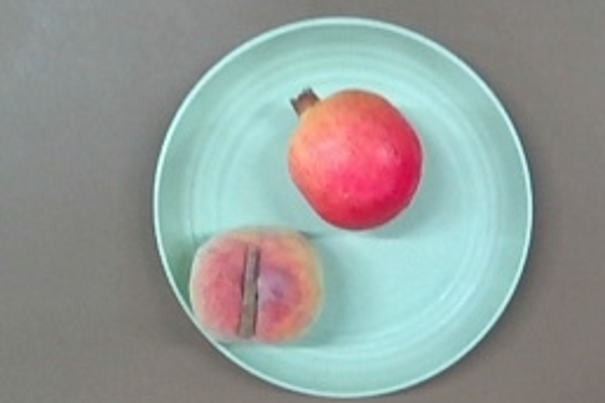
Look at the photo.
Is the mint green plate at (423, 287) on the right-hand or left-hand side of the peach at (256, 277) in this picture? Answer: Right.
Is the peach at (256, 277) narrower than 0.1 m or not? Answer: Yes.
